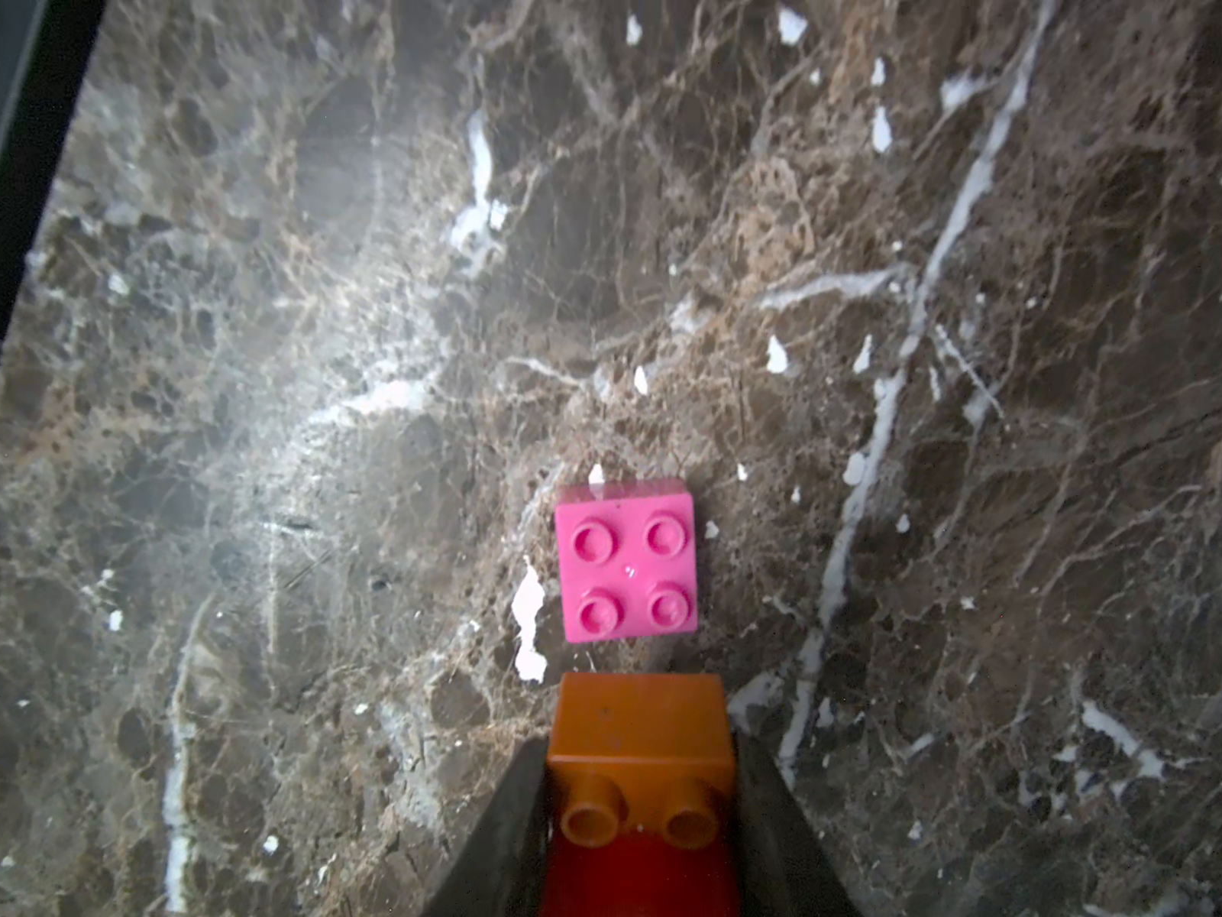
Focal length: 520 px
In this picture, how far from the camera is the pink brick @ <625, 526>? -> Its depth is about 4.9 inches.
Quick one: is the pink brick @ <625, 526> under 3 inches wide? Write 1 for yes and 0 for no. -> 1
